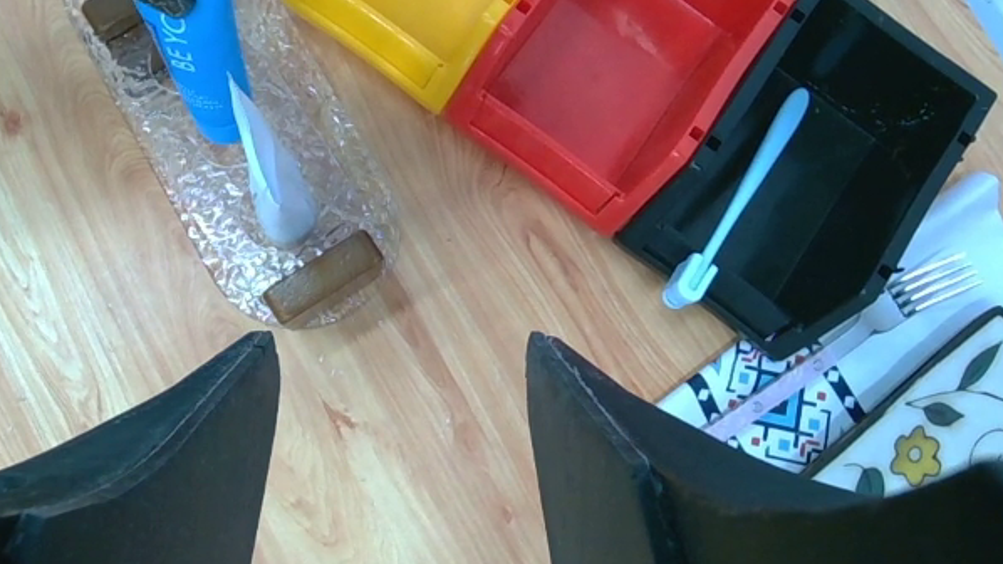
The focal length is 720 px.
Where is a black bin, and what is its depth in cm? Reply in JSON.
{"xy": [874, 118], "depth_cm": 45.0}
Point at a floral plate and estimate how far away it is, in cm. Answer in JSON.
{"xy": [992, 403], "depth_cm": 43.0}
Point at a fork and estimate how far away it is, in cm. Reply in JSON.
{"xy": [914, 287], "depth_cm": 44.7}
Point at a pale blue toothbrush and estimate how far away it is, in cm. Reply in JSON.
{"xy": [743, 193], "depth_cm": 41.3}
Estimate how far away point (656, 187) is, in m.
0.38
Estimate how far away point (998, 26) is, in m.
0.50
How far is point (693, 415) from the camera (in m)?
0.43
